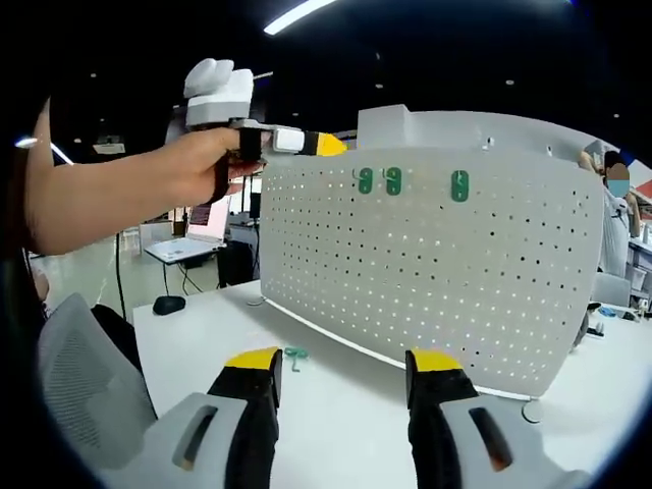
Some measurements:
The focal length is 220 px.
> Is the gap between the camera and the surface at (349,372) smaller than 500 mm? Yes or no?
yes
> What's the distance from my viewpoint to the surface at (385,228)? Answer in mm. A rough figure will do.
336
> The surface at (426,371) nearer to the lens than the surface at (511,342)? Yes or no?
yes
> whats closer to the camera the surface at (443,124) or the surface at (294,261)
surface at (294,261)
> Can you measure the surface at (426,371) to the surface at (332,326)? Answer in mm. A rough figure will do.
369
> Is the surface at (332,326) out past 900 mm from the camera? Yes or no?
no
